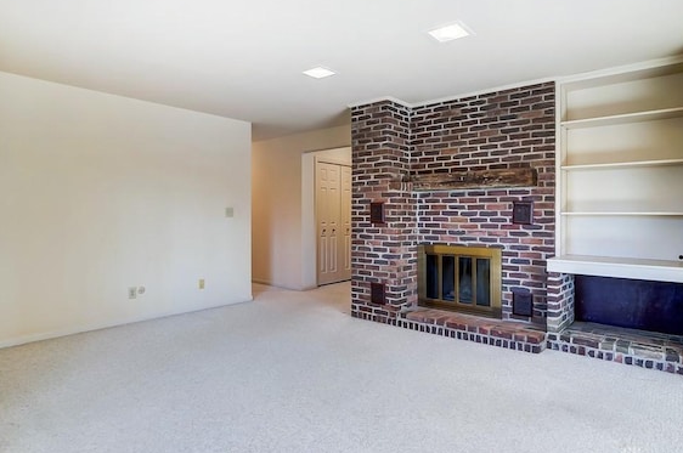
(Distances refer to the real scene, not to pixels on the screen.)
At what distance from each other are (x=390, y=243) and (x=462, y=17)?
2425 millimetres

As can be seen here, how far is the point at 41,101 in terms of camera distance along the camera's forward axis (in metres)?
3.94

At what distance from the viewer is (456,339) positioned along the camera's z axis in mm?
3836

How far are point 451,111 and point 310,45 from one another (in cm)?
195

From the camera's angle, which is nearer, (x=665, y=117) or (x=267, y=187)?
(x=665, y=117)

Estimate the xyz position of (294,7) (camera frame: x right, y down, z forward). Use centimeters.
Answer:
(-27, -127, 247)

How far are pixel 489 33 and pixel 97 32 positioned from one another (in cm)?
258

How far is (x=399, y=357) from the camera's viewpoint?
3354 mm

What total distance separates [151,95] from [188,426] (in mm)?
3310

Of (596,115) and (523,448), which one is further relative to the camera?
(596,115)

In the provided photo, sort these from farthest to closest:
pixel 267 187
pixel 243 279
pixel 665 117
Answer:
pixel 267 187
pixel 243 279
pixel 665 117

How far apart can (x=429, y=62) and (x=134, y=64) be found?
2356 millimetres

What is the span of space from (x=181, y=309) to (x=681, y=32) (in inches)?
204

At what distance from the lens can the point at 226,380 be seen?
9.62 ft

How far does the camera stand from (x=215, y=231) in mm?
5316

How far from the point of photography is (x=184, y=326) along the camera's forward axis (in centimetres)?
440

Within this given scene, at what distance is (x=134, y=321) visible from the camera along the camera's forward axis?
457cm

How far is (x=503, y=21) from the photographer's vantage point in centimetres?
259

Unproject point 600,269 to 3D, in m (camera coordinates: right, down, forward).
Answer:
(2.06, 0.34, 3.29)

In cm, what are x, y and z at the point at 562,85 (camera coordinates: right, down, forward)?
(198, -126, 371)

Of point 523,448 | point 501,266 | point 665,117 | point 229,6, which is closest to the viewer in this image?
point 523,448

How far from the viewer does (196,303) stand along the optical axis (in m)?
5.13

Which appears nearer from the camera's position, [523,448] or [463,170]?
[523,448]
